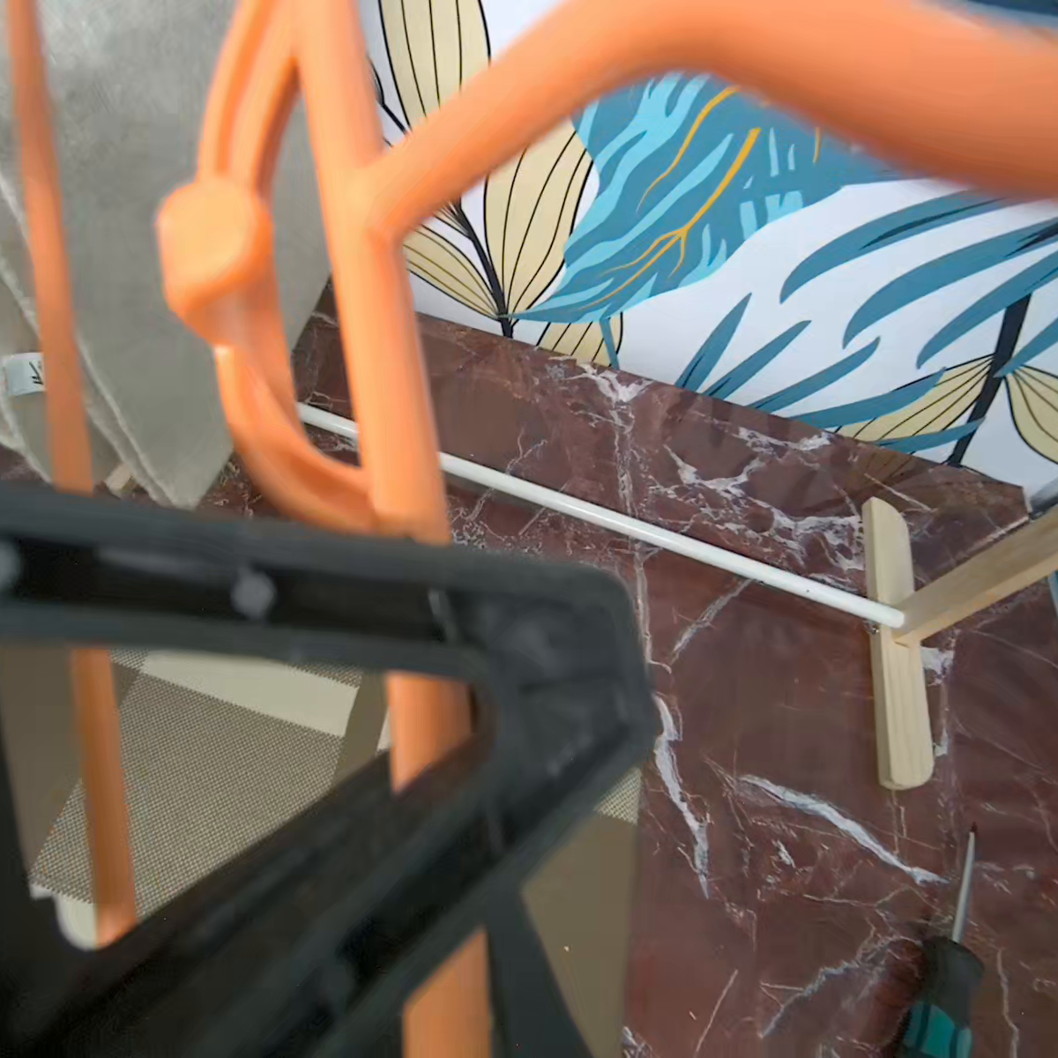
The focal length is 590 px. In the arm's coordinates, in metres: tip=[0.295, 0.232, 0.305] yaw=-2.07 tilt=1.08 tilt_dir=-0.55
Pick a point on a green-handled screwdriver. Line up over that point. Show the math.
Green-handled screwdriver: at (938, 1023)
Spot straight below the gripper: (403, 941)
Offset right in the picture: about 0.284 m
Offset up in the picture: about -0.033 m
Picture right, in the arm's axes = (cos(yaw), sin(yaw)) = (cos(-2.07), sin(-2.07)) = (-0.479, -0.878)
Picture up, in the arm's axes = (-sin(yaw), cos(yaw)) = (0.878, -0.479)
Move = offset right * picture right + offset up * picture up = 0.284 * (-0.479, -0.878) + (-0.033) * (0.878, -0.479) = (-0.165, -0.234) m
Target = tip + move = (0.295, 0.232) + (-0.165, -0.234) = (0.130, -0.002) m
Distance to move = sqrt((-0.165)^2 + (-0.234)^2) = 0.286 m
Lined up already (within 0.02 m)? 0.286 >= 0.02, so no
